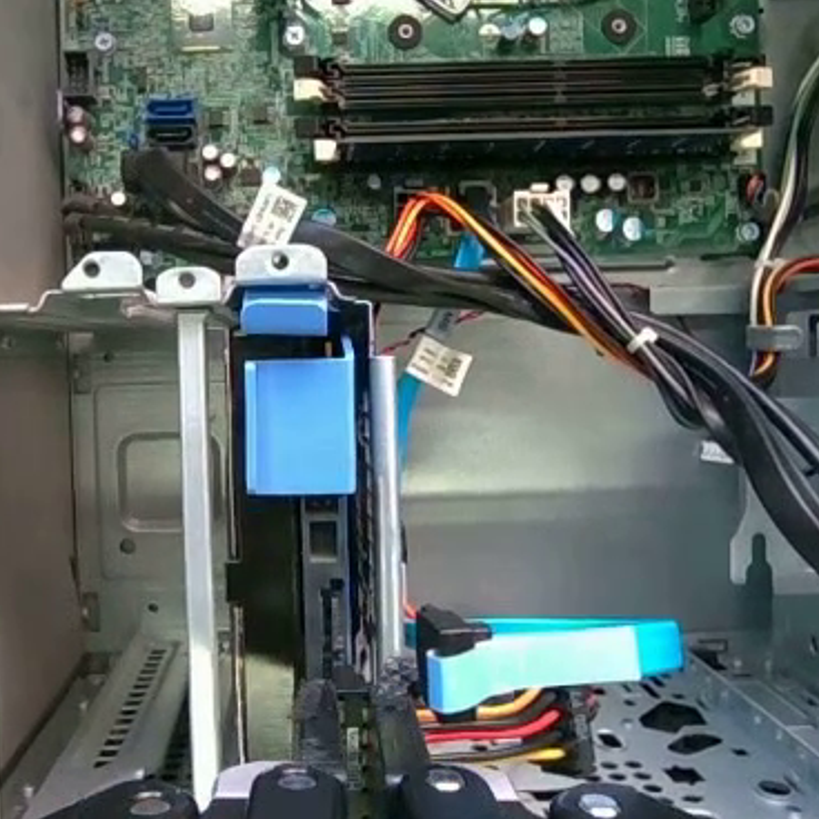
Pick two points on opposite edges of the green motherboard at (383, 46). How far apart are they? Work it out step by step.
Real span ≈ 24.4 cm
Endpoints: (65, 46), (760, 46)
Apparent span = 760 - 65 = 695 px
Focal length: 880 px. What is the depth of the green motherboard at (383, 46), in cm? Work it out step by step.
Distance from the camera = focal length · real span / apparent span = 880 · 24.4 / 695 = 30.9 cm
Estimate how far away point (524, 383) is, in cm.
32.8
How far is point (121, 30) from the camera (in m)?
0.307
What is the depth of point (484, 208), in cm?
27.8
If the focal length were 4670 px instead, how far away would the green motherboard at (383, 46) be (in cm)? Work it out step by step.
Distance from the camera = focal length · real span / apparent span = 4670 · 24.4 / 695 = 164.0 cm
